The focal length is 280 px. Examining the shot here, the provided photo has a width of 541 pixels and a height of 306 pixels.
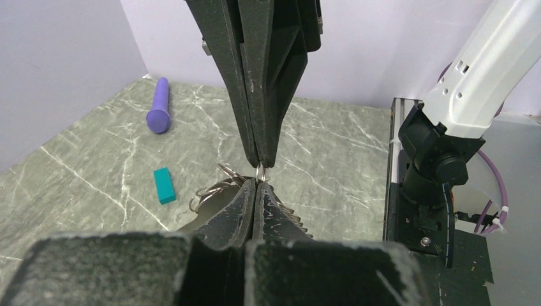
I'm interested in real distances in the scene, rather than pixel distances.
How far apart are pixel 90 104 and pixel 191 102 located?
0.834 ft

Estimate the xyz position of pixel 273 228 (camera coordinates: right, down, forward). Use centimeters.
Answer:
(0.1, 2.3, 8.4)

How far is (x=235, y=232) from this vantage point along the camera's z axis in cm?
8.1

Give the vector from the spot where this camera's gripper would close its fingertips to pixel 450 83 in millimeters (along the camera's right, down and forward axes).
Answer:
(208, -97, 155)

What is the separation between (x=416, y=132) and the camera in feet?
1.142

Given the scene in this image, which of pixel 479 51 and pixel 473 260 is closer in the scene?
pixel 479 51

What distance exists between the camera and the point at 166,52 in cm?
77.4

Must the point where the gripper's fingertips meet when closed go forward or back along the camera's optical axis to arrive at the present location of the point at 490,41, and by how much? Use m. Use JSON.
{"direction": "forward", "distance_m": 0.112}

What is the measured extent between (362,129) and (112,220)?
0.487 m

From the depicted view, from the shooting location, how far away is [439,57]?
55.5cm

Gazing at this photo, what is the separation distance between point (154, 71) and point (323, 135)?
1.895ft

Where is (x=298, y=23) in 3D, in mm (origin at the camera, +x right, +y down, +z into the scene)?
(15, -70, 147)

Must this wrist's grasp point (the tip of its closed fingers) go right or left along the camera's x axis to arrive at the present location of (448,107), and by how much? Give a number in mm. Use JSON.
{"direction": "right", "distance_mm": 205}

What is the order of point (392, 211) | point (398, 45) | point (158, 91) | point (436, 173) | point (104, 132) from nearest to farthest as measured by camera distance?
point (436, 173) < point (392, 211) < point (398, 45) < point (104, 132) < point (158, 91)

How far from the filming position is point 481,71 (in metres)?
0.272

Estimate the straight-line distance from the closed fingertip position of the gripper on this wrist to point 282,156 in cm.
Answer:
37.6

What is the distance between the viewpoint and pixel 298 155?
524 mm

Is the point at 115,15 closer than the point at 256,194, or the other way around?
the point at 256,194

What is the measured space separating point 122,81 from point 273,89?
0.771 meters

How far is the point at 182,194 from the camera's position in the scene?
47.0 cm

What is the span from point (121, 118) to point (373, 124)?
1.896 feet

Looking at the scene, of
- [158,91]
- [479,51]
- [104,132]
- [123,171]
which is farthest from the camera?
[158,91]

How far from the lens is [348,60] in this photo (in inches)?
24.32

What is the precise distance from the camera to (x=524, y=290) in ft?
1.060

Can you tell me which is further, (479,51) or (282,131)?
(282,131)

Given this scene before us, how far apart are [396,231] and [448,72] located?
0.214 m

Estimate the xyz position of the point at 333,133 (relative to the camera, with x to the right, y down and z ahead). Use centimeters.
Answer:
(13.0, -4.3, 56.5)
